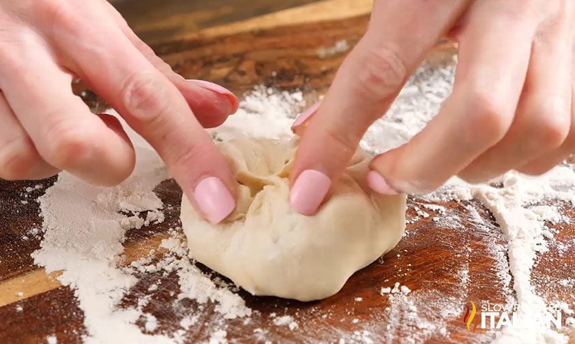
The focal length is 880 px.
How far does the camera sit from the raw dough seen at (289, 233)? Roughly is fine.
286 mm
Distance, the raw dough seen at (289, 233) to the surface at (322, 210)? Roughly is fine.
13 mm
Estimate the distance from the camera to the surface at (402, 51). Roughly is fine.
265 mm
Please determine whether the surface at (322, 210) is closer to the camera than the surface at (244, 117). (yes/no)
Yes
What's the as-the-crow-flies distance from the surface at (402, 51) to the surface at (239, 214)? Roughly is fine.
80 mm
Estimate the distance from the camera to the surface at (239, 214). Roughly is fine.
300 mm
